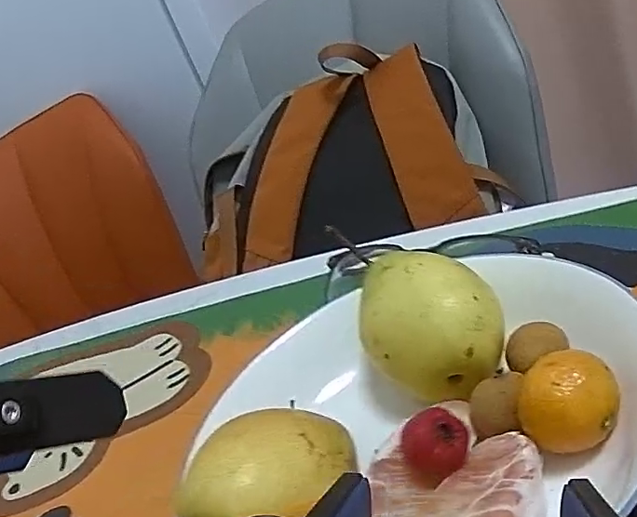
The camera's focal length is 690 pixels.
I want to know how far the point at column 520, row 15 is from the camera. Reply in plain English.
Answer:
The point at column 520, row 15 has a depth from the camera of 136.0 centimeters.
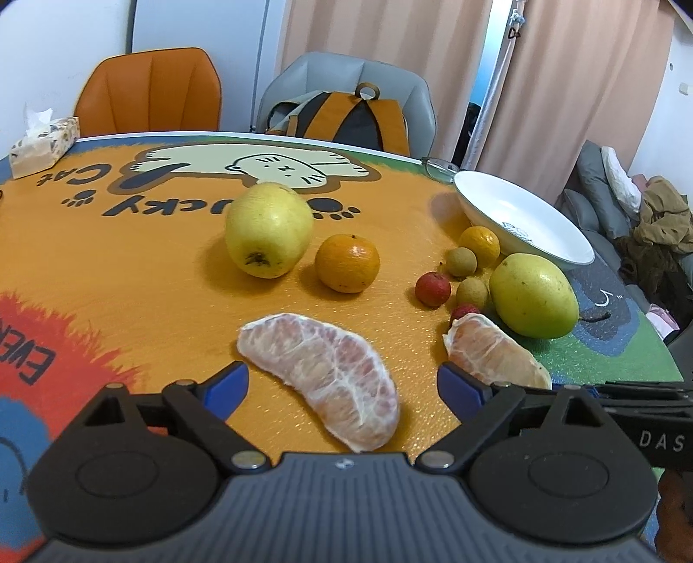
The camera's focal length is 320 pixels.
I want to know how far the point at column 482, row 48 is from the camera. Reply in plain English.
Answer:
The point at column 482, row 48 has a depth from the camera of 115.3 centimeters.
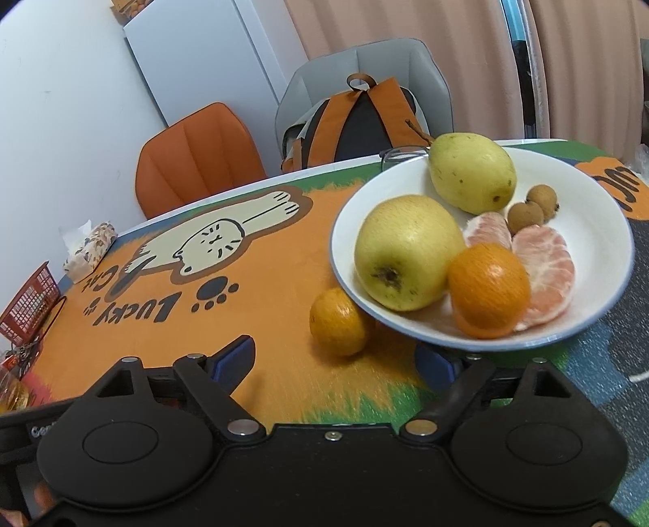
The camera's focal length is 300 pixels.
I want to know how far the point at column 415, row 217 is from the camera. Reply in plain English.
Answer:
The point at column 415, row 217 has a depth from the camera of 13.8 centimeters.
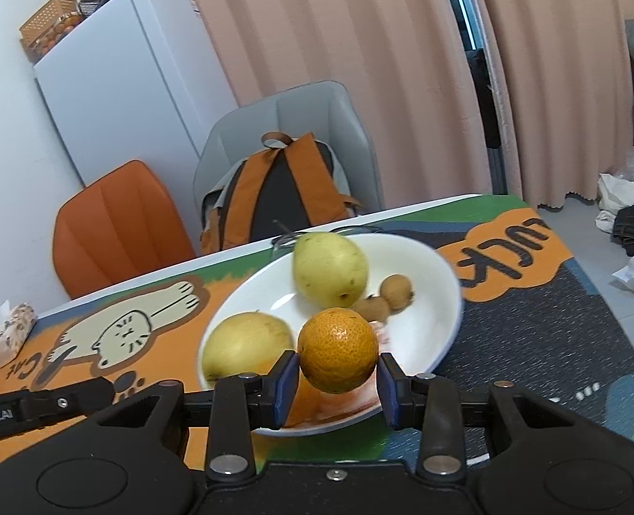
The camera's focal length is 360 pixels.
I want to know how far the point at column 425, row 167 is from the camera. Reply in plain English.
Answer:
The point at column 425, row 167 has a depth from the camera of 145.2 centimeters.
